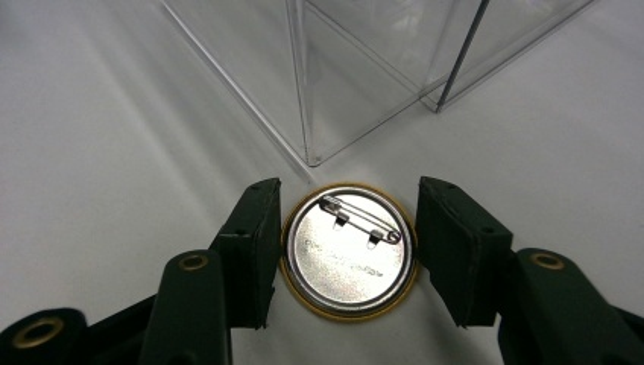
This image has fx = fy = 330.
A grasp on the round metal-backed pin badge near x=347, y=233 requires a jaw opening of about 3.5 cm.
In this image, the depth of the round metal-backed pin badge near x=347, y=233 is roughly 9.3 cm.
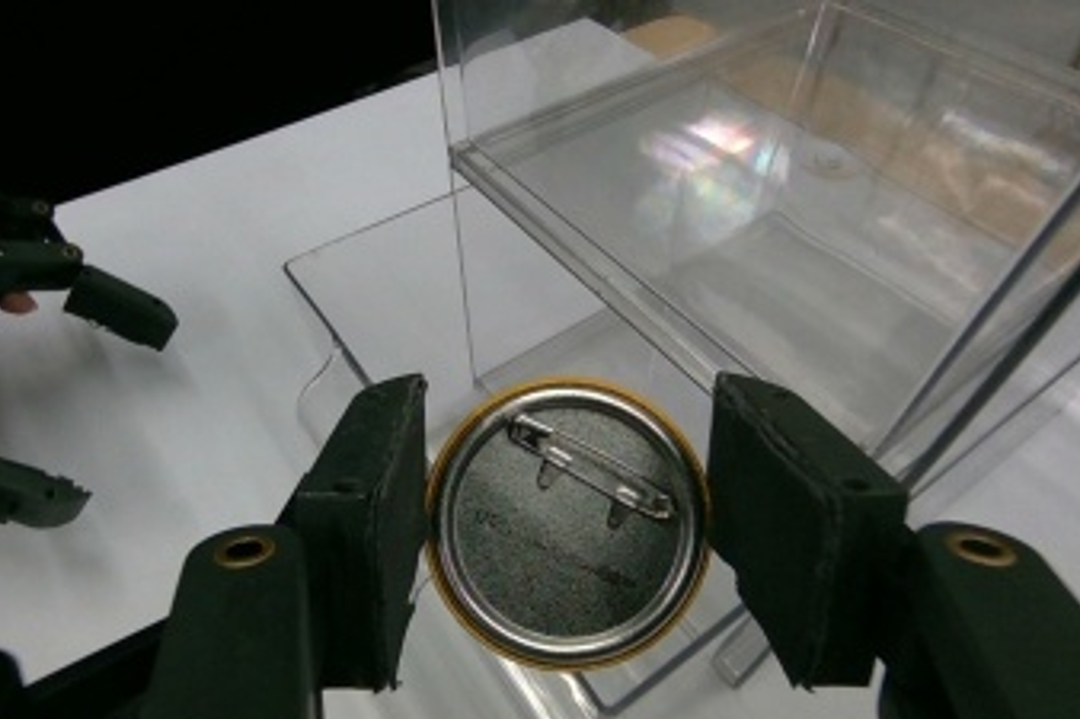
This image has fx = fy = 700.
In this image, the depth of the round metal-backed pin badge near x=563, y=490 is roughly 9.4 cm.
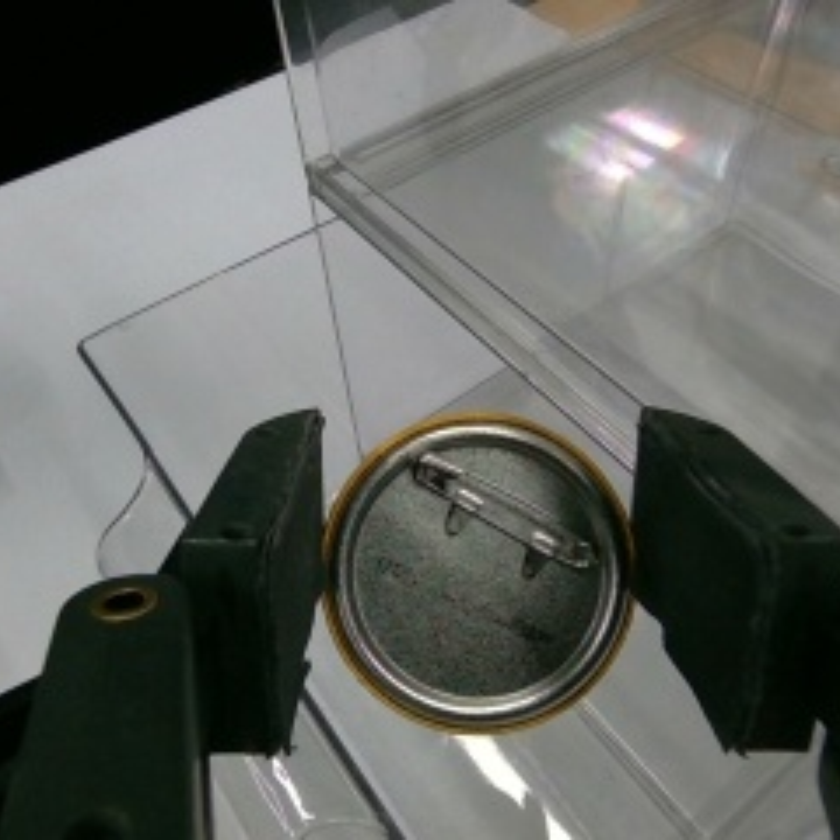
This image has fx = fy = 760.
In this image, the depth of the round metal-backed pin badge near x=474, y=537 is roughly 9.3 cm.
